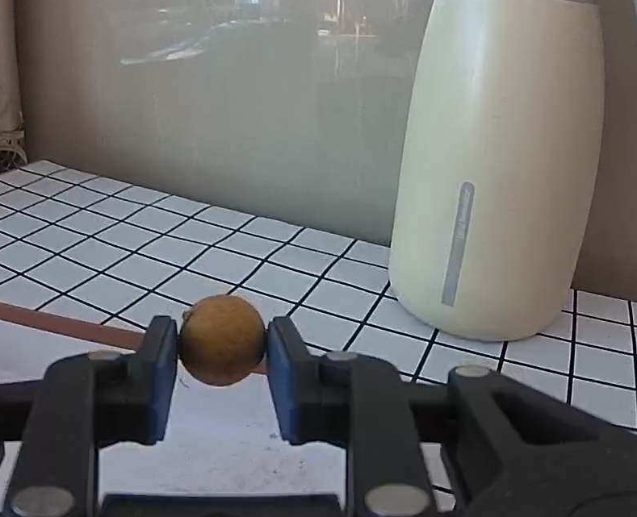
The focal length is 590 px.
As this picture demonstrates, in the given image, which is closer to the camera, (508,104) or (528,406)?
(528,406)

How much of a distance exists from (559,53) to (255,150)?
326mm

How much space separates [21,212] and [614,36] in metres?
0.534

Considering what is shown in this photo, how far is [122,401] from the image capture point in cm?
9.1

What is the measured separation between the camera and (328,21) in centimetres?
49.5

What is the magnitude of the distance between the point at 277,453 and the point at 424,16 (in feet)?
1.170

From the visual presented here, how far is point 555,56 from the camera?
314 mm

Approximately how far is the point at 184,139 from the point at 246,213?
4.59 inches

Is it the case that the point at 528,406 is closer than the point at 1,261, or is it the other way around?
the point at 528,406

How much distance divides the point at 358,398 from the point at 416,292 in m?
0.315

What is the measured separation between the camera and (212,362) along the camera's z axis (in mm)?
132

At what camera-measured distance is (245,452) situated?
0.283 meters

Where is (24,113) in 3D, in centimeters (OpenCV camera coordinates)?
(-36.7, -17.9, 67.8)

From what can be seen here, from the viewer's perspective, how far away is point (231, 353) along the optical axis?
13.2 centimetres

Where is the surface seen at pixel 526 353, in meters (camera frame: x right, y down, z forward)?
(0.139, 0.064, 0.380)

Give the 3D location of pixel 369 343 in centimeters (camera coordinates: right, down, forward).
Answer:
(3.3, 5.4, 38.5)

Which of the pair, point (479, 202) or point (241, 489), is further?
point (479, 202)

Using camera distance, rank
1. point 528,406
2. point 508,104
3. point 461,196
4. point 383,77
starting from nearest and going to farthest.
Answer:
point 528,406 < point 508,104 < point 461,196 < point 383,77

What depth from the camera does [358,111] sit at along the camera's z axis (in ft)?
1.693

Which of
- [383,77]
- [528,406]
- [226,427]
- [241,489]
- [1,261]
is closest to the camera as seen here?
[528,406]

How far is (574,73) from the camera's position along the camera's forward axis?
32.0 centimetres

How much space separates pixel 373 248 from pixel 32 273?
0.274 m

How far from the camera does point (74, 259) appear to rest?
0.446 metres
